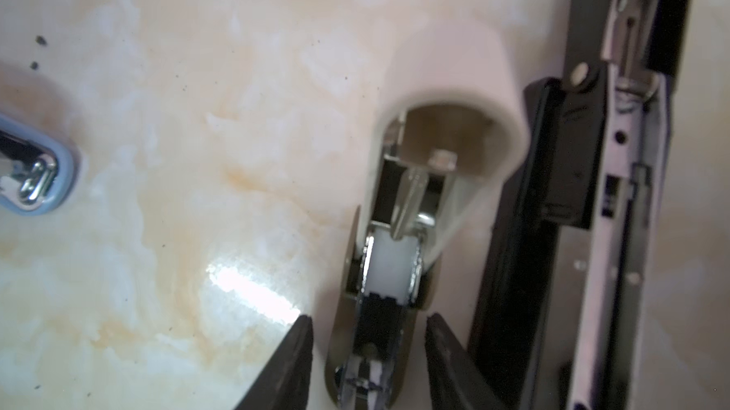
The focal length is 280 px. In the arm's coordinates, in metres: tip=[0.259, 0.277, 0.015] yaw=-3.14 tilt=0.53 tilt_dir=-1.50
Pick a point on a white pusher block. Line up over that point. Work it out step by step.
White pusher block: at (388, 263)
Spot straight below the gripper: (365, 330)
Gap right in the picture ≈ 0.007 m
Gap up in the picture ≈ 0.026 m
Picture right, in the arm's axes = (cos(yaw), sin(yaw)) = (cos(-3.14), sin(-3.14)) = (-1.000, -0.002)
Picture up, in the arm's axes = (-sin(yaw), cos(yaw)) = (0.002, -1.000)
Move = gap right · picture right + gap up · picture up = 0.007 · (-1.000, -0.002) + 0.026 · (0.002, -1.000) = (-0.007, -0.026) m
Target = tip + move = (0.259, 0.277) + (-0.007, -0.026) = (0.252, 0.251) m
Length of the move = √((-0.007)² + (-0.026)²) = 0.027 m
Lined up to begin with (within 0.02 m)? 0.027 ≥ 0.02, so no
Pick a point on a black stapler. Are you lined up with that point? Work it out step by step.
Black stapler: at (526, 225)
Spot straight below the gripper: (365, 330)
Gap right in the picture ≈ 0.052 m
Gap up in the picture ≈ 0.034 m
Picture right, in the arm's axes = (cos(yaw), sin(yaw)) = (cos(-3.14), sin(-3.14)) = (-1.000, -0.002)
Picture up, in the arm's axes = (-sin(yaw), cos(yaw)) = (0.002, -1.000)
Move = gap right · picture right + gap up · picture up = 0.052 · (-1.000, -0.002) + 0.034 · (0.002, -1.000) = (-0.052, -0.034) m
Target = tip + move = (0.259, 0.277) + (-0.052, -0.034) = (0.207, 0.243) m
Length of the move = √((-0.052)² + (-0.034)²) = 0.062 m
Lined up (within 0.02 m)? 0.062 ≥ 0.02, so no
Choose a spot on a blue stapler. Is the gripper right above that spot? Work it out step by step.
Blue stapler: at (62, 186)
Spot straight below the gripper: (365, 330)
Gap right in the picture ≈ -0.113 m
Gap up in the picture ≈ 0.046 m
Picture right, in the arm's axes = (cos(yaw), sin(yaw)) = (cos(-3.14), sin(-3.14)) = (-1.000, -0.002)
Picture up, in the arm's axes = (-sin(yaw), cos(yaw)) = (0.002, -1.000)
Move = gap right · picture right + gap up · picture up = -0.113 · (-1.000, -0.002) + 0.046 · (0.002, -1.000) = (0.113, -0.046) m
Target = tip + move = (0.259, 0.277) + (0.113, -0.046) = (0.372, 0.231) m
Length of the move = √(0.113² + (-0.046)²) = 0.122 m
Lined up (within 0.02 m)? 0.122 ≥ 0.02, so no
